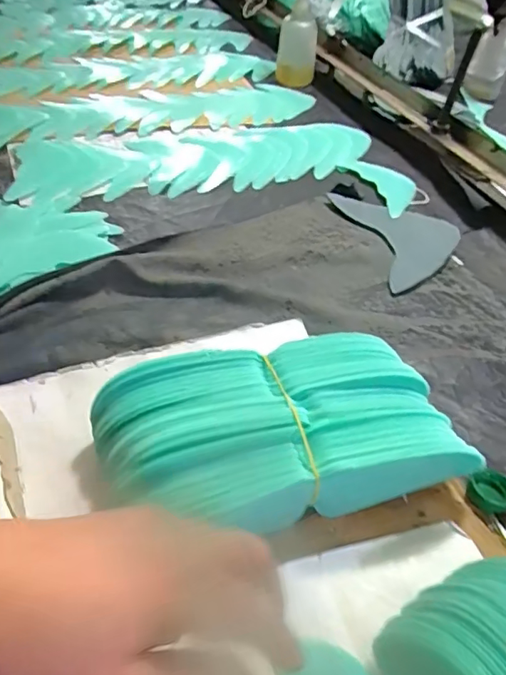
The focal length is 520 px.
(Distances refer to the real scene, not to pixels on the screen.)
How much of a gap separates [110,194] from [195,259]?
0.569 feet

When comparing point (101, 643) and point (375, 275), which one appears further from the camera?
point (375, 275)

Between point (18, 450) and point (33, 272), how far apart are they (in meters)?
0.177

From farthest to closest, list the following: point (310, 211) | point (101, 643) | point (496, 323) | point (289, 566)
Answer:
1. point (310, 211)
2. point (496, 323)
3. point (289, 566)
4. point (101, 643)

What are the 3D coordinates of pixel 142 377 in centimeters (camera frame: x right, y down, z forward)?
(-7.5, 2.7, 34.8)

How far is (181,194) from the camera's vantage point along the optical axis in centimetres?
63.3

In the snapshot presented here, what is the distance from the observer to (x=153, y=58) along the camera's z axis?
3.086ft

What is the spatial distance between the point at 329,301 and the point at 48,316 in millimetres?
260

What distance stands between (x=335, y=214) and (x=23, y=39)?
0.721 meters

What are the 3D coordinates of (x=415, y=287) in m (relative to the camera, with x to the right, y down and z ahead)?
(0.163, -0.050, 0.528)

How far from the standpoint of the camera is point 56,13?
104.7 centimetres

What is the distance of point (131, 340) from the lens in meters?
0.451

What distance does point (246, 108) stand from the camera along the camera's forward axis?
0.817m

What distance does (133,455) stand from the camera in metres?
0.312

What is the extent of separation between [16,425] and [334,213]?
1.354 ft

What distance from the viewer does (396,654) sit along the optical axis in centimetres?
26.9

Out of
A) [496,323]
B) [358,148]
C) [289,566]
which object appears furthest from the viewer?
[358,148]

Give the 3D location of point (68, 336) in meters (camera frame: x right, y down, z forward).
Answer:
(-0.158, 0.000, 0.445)

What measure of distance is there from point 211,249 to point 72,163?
24.5 cm

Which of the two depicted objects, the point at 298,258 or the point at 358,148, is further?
the point at 358,148

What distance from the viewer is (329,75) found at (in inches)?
34.65

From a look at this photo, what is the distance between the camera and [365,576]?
12.53 inches

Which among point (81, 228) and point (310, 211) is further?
point (310, 211)
